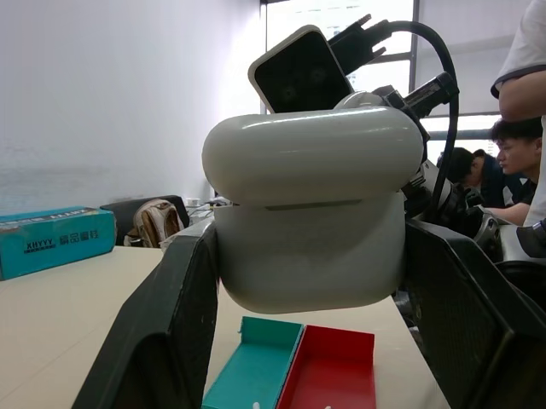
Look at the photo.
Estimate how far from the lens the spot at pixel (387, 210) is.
8.6 centimeters
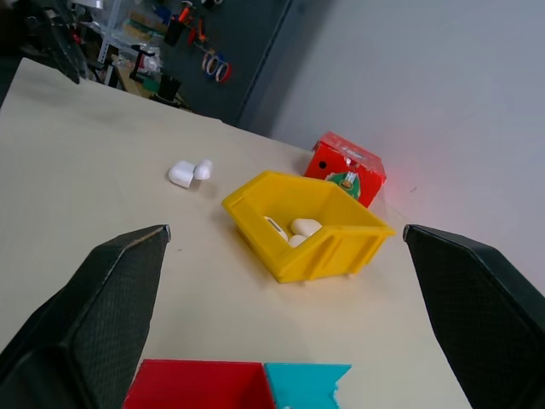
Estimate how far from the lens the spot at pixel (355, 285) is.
43.2 centimeters
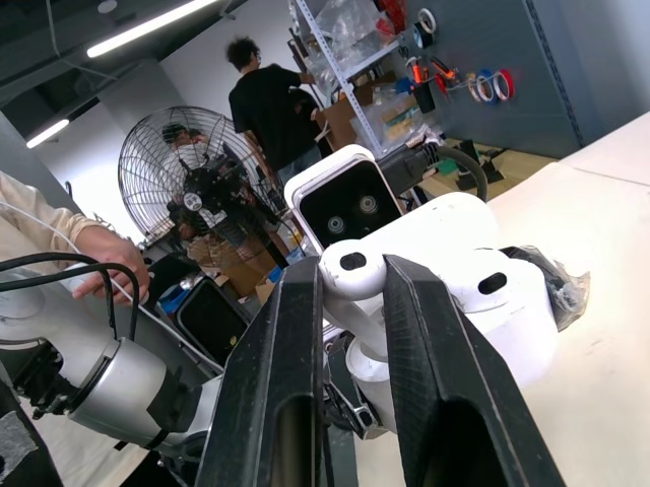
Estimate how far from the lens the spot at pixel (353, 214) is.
18.6 centimeters
